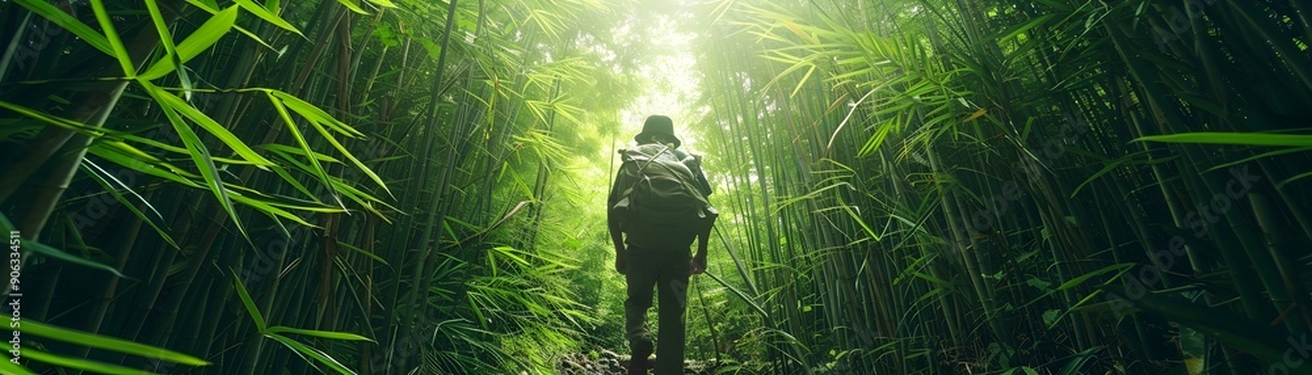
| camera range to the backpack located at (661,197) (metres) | 4.383 |
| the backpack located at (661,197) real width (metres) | 0.545 |
